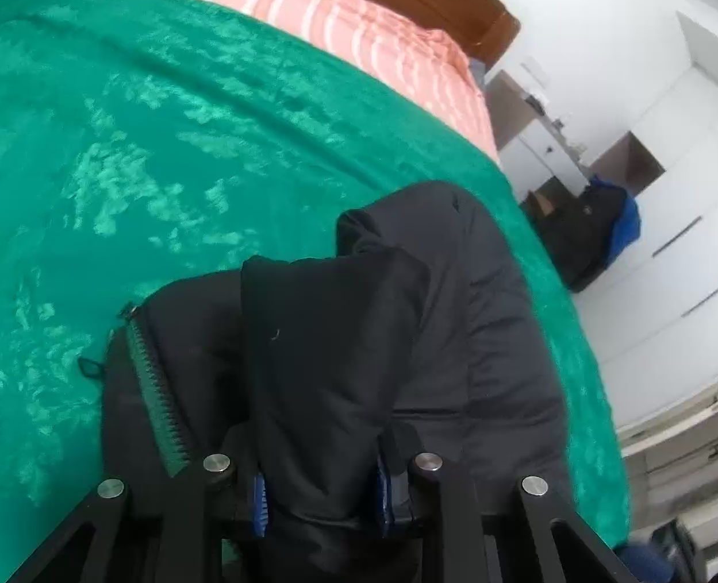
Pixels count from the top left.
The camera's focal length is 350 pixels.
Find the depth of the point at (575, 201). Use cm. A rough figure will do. Roughly 163 cm
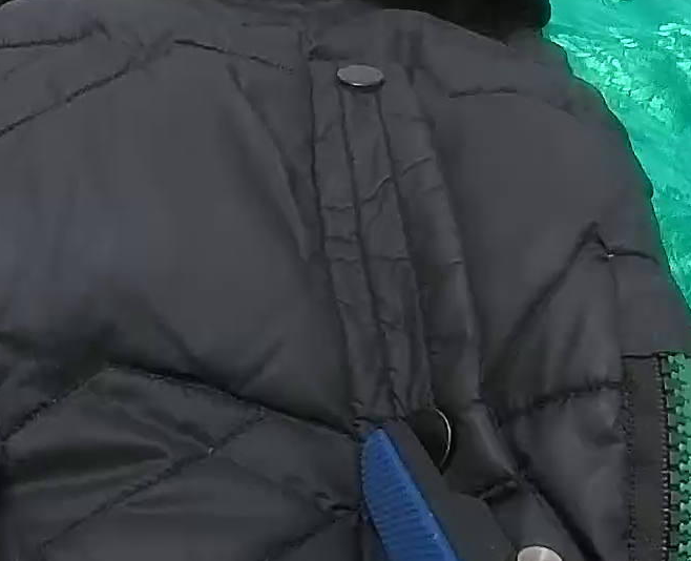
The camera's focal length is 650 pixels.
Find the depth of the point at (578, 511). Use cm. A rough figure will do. Roughly 10 cm
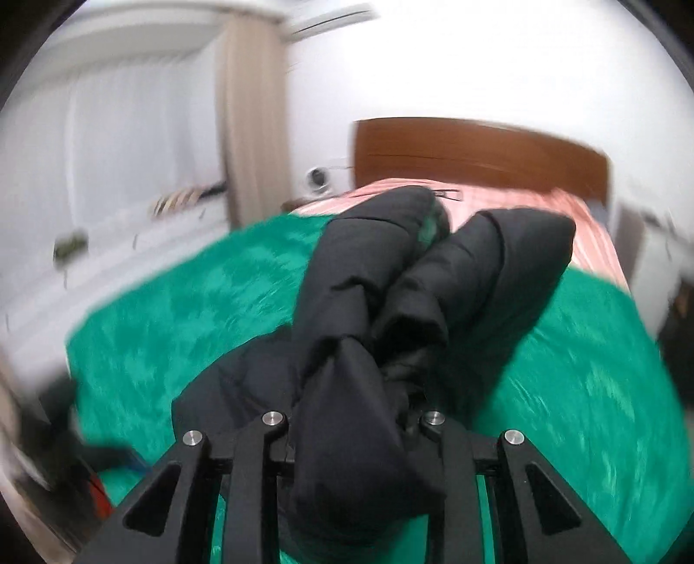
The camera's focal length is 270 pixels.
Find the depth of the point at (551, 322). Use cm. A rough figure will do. Roughly 46 cm
